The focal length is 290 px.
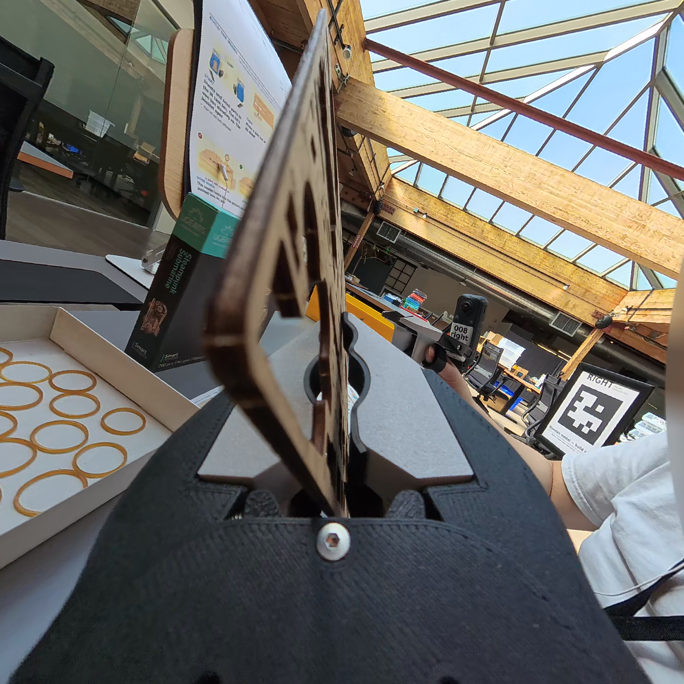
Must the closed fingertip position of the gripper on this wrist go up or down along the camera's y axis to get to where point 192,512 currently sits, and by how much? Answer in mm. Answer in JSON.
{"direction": "down", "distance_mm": 49}

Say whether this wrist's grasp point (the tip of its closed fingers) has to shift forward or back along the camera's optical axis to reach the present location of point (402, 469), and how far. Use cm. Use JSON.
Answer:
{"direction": "back", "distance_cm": 8.7}

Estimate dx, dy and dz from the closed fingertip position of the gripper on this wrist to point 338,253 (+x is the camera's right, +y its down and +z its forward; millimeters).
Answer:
(-1, -25, -24)

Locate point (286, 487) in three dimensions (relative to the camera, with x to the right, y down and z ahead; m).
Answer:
(-0.014, 0.036, 0.070)

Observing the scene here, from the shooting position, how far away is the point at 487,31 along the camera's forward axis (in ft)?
13.826

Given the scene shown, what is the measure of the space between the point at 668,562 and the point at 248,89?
777 mm

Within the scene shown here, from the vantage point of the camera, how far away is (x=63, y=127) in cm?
307.4

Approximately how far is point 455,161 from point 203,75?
15.777ft

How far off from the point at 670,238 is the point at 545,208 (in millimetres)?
1473

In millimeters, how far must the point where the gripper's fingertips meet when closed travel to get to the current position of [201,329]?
217

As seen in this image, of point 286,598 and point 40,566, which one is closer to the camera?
point 286,598

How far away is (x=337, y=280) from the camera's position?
12.6 centimetres

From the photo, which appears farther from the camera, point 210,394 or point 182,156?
point 182,156

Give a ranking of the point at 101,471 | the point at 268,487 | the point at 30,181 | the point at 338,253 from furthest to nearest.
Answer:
1. the point at 30,181
2. the point at 101,471
3. the point at 338,253
4. the point at 268,487

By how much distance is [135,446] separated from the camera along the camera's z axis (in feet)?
0.671

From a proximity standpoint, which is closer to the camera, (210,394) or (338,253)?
(338,253)

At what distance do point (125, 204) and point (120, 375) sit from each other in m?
5.207

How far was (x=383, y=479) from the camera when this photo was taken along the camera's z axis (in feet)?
0.226

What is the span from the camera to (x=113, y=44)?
312.7cm

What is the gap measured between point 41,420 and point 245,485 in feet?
0.706

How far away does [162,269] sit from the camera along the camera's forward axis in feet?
0.854

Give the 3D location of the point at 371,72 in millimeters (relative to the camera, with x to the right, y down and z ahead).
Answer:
(485, -4502, 4794)

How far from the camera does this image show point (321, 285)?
0.279ft

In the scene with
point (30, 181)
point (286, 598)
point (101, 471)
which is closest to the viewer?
point (286, 598)

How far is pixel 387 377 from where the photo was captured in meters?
0.092

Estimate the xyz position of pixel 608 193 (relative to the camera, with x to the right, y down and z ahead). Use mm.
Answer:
(3484, -1941, 3755)

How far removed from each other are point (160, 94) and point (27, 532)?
17.264 feet
